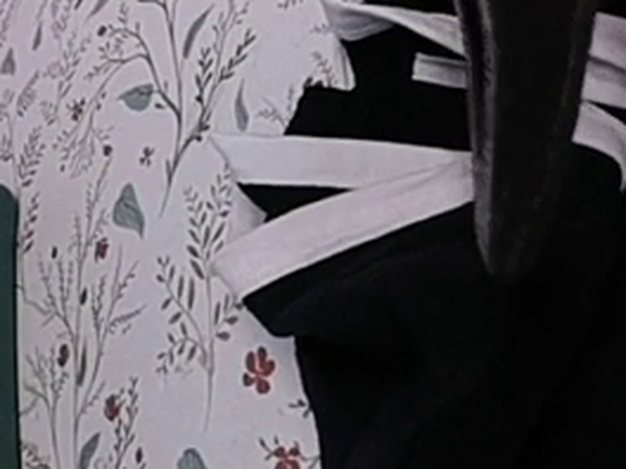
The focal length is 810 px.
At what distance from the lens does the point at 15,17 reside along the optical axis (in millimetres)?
544

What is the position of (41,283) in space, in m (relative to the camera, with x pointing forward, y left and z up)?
(0.412, 0.144, -0.025)

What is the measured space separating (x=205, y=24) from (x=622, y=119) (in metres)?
0.22

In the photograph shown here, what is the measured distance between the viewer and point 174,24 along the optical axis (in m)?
0.39

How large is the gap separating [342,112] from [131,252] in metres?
0.13

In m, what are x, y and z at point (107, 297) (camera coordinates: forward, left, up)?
(0.365, 0.095, -0.028)

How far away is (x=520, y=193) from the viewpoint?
0.10 m

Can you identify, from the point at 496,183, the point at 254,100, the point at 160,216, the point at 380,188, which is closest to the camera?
the point at 496,183

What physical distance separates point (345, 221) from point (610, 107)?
8.6cm

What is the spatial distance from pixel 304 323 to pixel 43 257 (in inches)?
8.85

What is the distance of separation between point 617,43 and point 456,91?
0.182ft

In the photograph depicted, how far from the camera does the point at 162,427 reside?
31.7 cm

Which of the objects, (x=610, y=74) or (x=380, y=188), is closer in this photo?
(x=610, y=74)

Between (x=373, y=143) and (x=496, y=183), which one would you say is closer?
(x=496, y=183)

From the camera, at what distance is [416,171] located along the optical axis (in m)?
0.24

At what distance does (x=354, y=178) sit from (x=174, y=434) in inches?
5.16

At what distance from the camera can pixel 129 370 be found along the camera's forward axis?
34.1 centimetres

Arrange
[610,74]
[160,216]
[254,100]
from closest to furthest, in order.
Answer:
[610,74] < [254,100] < [160,216]

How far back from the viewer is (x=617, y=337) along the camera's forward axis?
0.20 meters

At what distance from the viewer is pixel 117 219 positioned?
1.233ft

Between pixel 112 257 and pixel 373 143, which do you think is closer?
pixel 373 143

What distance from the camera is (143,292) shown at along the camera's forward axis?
1.137 ft

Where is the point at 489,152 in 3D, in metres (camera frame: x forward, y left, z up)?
(0.094, -0.021, 0.010)
